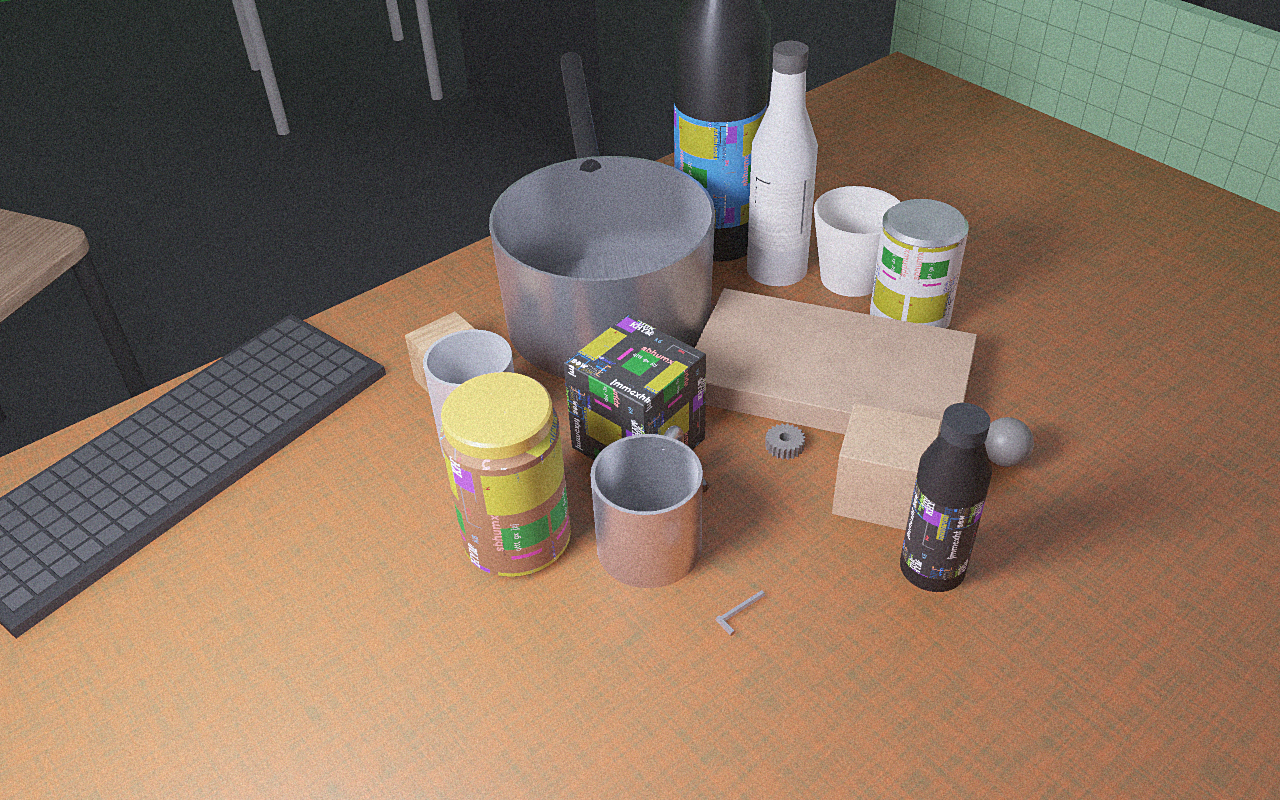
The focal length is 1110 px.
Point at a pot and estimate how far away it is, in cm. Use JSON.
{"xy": [599, 240], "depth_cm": 111.4}
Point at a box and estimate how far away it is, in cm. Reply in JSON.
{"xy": [881, 464], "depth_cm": 81.5}
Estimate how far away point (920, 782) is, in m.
0.699
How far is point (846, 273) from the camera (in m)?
1.049
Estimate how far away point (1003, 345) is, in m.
1.010
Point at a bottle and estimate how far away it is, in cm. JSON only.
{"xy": [783, 175], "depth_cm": 100.3}
